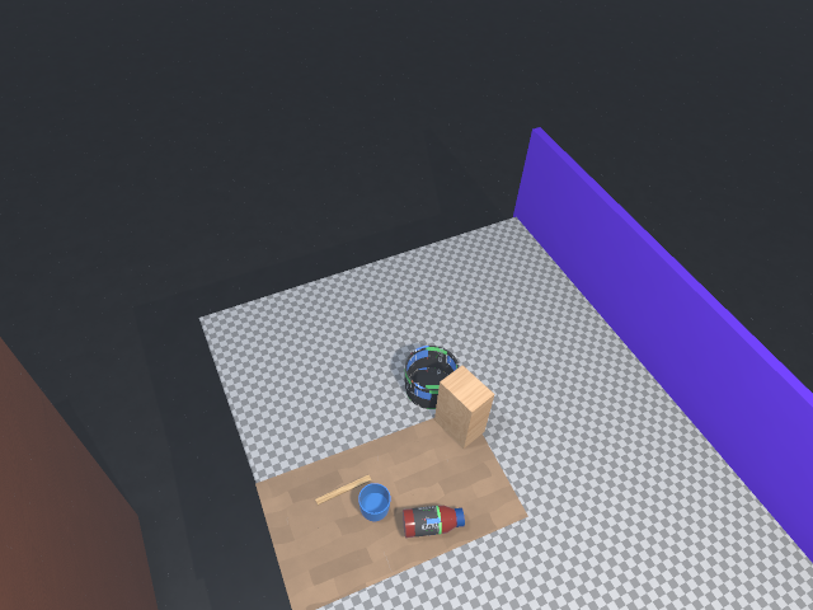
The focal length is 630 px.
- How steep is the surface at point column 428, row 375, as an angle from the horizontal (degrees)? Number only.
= 0
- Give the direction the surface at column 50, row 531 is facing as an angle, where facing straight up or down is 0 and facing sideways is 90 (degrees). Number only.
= 90
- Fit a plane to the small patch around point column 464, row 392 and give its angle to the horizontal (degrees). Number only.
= 1
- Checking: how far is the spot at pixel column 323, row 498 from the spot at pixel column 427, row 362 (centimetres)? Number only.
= 33.3
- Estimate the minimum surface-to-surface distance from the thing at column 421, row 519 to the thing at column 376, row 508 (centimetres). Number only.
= 2.3
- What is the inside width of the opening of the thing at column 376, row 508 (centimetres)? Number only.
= 5.0
